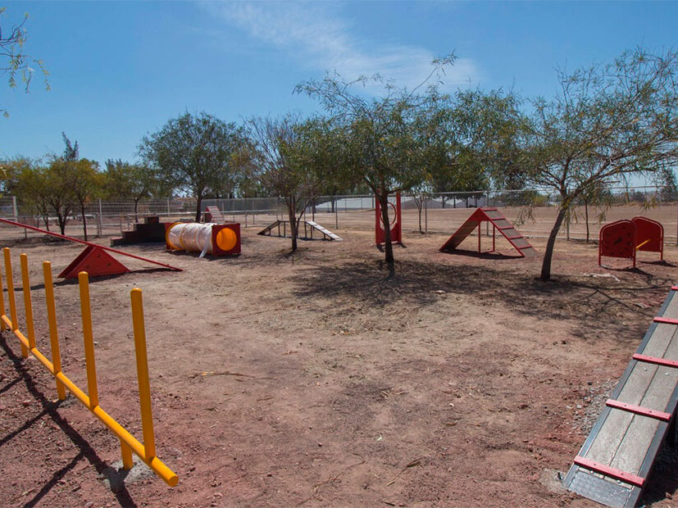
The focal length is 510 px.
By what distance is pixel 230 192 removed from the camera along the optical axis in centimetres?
2540

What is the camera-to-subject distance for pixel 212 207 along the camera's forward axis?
26.0m

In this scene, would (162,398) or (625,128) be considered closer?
(162,398)

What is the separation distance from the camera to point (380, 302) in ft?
26.6

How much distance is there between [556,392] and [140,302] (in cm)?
336

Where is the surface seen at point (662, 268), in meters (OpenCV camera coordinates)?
(6.89, 0.31, 10.42)

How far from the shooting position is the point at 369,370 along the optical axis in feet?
16.1

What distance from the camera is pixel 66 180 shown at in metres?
21.4

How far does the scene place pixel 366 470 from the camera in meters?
3.17

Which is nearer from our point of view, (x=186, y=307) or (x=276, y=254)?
(x=186, y=307)

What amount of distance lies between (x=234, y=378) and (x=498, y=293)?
5.20 meters

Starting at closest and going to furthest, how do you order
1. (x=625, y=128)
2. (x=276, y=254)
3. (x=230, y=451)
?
(x=230, y=451) → (x=625, y=128) → (x=276, y=254)

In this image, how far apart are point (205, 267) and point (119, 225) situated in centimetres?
1869

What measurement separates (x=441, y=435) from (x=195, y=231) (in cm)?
1304

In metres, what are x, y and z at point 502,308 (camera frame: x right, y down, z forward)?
(2.42, 0.80, 7.37)

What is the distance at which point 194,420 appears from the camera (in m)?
3.97

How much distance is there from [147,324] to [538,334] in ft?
16.6

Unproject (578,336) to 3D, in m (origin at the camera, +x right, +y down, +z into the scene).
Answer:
(2.85, 0.98, 5.90)

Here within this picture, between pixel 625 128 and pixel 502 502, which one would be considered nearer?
pixel 502 502

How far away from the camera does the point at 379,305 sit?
7927 mm

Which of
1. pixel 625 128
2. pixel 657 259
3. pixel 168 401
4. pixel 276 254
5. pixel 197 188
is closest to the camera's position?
pixel 168 401

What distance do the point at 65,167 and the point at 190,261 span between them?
11.0 metres

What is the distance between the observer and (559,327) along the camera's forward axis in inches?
248
